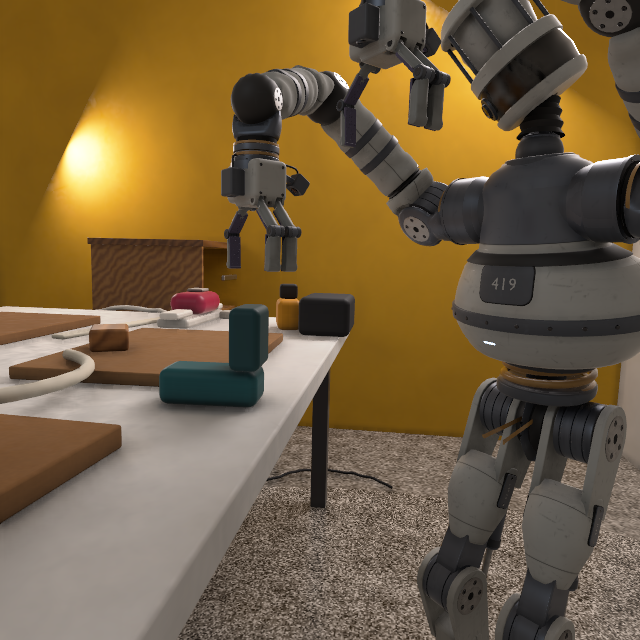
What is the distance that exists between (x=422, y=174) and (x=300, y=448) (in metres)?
1.940

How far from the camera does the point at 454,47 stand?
787 mm

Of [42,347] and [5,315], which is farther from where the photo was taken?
[5,315]

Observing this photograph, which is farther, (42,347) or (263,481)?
(42,347)

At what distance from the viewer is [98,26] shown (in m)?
2.851

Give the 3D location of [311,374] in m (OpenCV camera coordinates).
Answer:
(-0.018, 0.113, 1.044)

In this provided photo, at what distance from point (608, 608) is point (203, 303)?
154.8 centimetres

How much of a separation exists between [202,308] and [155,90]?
68.81 inches

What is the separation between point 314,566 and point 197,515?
4.280 ft

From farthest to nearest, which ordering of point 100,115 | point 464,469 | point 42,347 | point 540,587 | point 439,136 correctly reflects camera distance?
point 100,115, point 439,136, point 42,347, point 464,469, point 540,587

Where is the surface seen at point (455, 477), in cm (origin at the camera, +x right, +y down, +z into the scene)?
(24.9, 28.9, 92.7)

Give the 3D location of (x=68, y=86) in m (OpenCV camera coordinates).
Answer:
(-1.453, -1.349, 2.916)

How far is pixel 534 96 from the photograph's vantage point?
73.4cm

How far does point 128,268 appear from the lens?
93.68 inches

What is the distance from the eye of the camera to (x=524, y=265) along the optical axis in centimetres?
75.9

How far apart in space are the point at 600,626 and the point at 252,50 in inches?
114.66

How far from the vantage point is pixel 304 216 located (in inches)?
110.85

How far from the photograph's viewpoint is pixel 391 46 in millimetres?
561

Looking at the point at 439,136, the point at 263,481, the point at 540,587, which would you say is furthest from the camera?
the point at 439,136

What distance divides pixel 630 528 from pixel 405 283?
1496mm

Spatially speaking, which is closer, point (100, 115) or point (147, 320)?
point (147, 320)

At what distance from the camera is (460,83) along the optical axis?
2.625m

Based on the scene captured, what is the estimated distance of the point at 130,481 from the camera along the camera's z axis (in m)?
0.532
